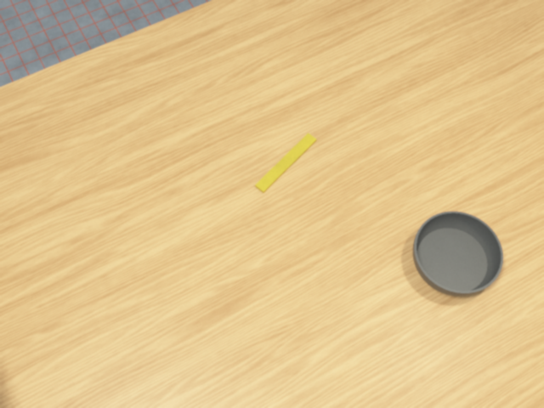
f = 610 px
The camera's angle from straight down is 26 degrees.
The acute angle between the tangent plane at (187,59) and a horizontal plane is 0 degrees.
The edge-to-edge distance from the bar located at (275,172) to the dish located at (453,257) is 17.3 cm.
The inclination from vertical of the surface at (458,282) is 90 degrees.
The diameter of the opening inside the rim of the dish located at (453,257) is 9.3 cm.
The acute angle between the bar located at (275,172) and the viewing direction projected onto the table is 42 degrees.
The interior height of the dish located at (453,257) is 2.7 cm.
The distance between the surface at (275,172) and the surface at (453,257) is 23.2 cm.
